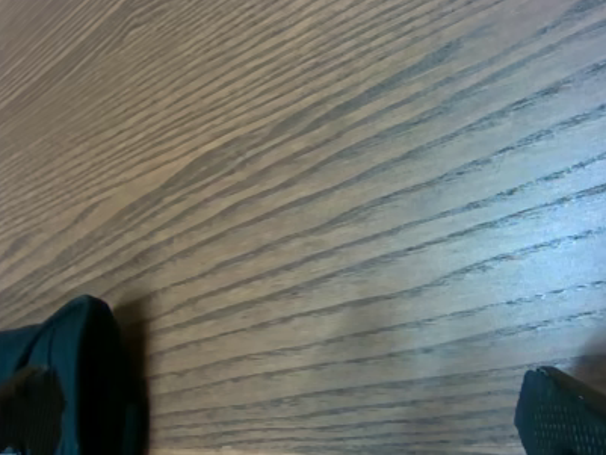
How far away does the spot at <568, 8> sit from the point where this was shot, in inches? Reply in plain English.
The camera sees the spot at <568, 8> at a depth of 5.4 inches.
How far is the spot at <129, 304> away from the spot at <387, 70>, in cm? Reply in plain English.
The distance separating the spot at <129, 304> and the spot at <387, 70> is roughly 15.7 centimetres.
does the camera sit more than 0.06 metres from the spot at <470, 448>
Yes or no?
yes
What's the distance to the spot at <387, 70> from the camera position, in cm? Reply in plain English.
The spot at <387, 70> sits 16.6 centimetres from the camera.
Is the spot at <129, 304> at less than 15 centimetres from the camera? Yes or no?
no
